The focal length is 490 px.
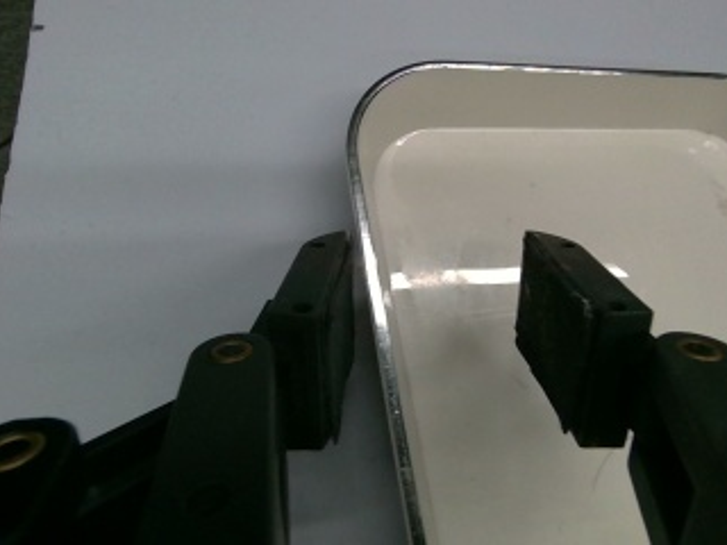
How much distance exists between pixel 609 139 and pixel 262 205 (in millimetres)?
108

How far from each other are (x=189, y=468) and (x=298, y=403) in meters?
0.026

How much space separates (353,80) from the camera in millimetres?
146

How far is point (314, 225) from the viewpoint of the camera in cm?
12.5

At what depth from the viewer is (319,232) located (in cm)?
12.4

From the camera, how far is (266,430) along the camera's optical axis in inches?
2.24

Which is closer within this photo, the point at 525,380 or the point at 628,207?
the point at 525,380

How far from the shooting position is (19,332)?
4.21 inches

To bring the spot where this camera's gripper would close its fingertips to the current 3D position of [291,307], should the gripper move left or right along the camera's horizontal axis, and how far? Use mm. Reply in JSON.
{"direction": "left", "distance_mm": 30}

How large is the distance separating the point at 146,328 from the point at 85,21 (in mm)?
90

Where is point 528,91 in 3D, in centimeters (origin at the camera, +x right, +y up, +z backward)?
(4.7, 5.1, -13.6)

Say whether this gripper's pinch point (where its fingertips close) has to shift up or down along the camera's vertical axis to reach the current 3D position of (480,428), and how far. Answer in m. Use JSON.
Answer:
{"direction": "down", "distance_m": 0.032}

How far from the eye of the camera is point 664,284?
0.130 m

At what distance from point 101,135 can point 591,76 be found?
132 millimetres

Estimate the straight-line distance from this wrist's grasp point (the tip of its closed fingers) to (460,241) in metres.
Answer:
0.019

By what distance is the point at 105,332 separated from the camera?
0.109 m

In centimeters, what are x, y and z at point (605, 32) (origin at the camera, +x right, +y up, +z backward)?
(8.8, 8.7, -17.1)

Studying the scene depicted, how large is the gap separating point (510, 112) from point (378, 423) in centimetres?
9.4

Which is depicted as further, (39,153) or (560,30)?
(560,30)

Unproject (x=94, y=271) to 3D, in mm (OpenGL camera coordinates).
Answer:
(-59, 0, -114)

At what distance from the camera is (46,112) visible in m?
0.128

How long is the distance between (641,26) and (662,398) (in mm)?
171

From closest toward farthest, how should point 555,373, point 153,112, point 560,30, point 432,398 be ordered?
point 555,373 < point 432,398 < point 153,112 < point 560,30

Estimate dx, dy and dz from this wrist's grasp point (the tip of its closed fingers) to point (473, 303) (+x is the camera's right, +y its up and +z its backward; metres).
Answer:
(0.007, -0.005, -0.009)

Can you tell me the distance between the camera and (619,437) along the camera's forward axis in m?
0.075

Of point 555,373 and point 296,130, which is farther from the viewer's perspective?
point 296,130

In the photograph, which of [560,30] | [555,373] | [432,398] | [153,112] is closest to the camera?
[555,373]
